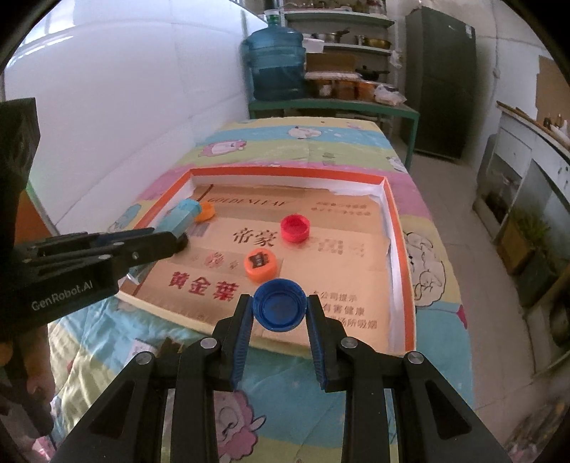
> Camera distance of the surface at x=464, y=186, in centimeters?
Roughly 124.0 cm from the viewpoint.
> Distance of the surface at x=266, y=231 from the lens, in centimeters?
Estimated at 23.9 cm.
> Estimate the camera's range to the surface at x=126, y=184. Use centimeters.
I'd say 32.7 cm.
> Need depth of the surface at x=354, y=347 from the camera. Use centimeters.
Depth: 7.1 cm.
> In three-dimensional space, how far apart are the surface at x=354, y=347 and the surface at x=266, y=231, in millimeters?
Best guess: 181 mm.
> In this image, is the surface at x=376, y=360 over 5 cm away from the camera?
yep
